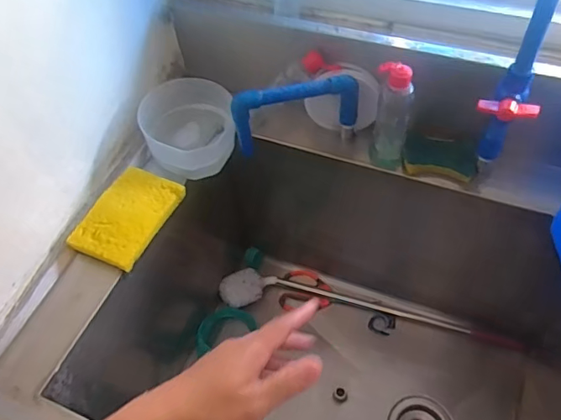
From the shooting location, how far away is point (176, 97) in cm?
73.4

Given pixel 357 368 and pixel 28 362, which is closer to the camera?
pixel 28 362

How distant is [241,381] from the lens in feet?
1.215

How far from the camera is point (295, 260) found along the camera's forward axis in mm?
1089

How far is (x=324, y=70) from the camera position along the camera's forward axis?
0.693 m

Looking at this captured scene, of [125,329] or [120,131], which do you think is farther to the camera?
[125,329]

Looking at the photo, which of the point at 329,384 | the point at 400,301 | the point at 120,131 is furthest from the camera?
the point at 400,301

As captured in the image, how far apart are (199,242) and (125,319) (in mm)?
207

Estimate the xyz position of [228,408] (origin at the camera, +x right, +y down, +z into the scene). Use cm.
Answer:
(-3.8, 14.7, 35.7)

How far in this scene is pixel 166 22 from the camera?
0.775 meters

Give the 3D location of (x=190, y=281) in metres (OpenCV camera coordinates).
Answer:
(-0.188, 0.150, 1.006)

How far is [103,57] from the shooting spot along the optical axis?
2.219ft

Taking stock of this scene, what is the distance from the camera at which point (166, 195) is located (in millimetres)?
672

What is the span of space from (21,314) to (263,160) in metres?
0.567

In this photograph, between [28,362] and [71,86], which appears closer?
[28,362]

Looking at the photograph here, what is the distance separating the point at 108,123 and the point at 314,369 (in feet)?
1.641

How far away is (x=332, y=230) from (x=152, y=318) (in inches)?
16.72

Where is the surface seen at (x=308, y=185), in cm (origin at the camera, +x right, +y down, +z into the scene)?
(6.2, -5.5, 107.0)

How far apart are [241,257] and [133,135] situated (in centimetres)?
40.6

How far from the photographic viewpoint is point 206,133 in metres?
0.768

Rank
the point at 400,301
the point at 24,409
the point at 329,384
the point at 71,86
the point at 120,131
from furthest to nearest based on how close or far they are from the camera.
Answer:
1. the point at 400,301
2. the point at 329,384
3. the point at 120,131
4. the point at 71,86
5. the point at 24,409

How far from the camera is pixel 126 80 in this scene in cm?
72.6

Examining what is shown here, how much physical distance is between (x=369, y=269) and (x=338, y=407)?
29.8 centimetres
